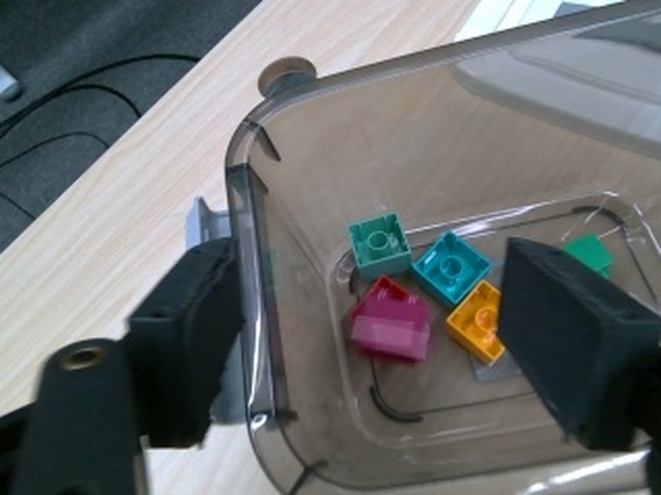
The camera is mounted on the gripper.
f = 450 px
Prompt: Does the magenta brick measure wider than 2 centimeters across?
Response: Yes

